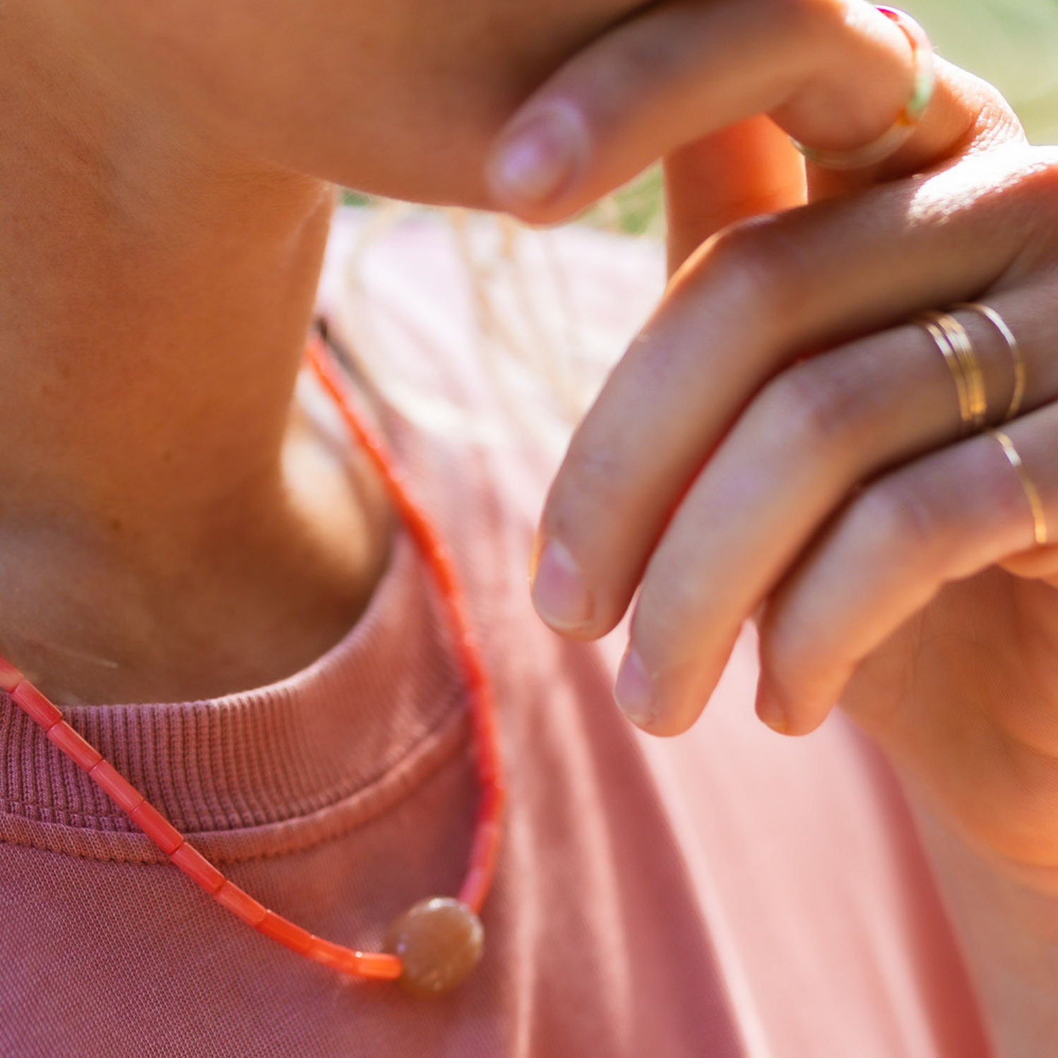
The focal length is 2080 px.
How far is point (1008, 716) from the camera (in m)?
0.32
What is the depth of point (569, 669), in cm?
40.5
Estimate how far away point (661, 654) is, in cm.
27.0
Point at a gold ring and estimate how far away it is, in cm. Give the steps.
Pixel: (901, 119)
Endpoints: (847, 171), (929, 39)
Size in pixels = √((929 - 847)² + (171 - 39)²) = 155 px
True size ≈ 2.1 cm
Depth = focal length · true size / size in pixels = 2080 · 2.1 / 155 = 28.2 cm
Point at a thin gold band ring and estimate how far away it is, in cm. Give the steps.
Pixel: (958, 365)
Endpoints: (936, 310), (981, 424)
Size in pixels = √((981 - 936)² + (424 - 310)²) = 123 px
True size ≈ 1.6 cm
Depth = focal length · true size / size in pixels = 2080 · 1.6 / 123 = 27.1 cm
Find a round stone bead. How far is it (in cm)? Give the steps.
Pixel: (434, 945)
Endpoints: (404, 989), (463, 906)
Size in pixels = √((463 - 404)² + (989 - 906)²) = 102 px
True size ≈ 1.6 cm
Depth = focal length · true size / size in pixels = 2080 · 1.6 / 102 = 32.6 cm
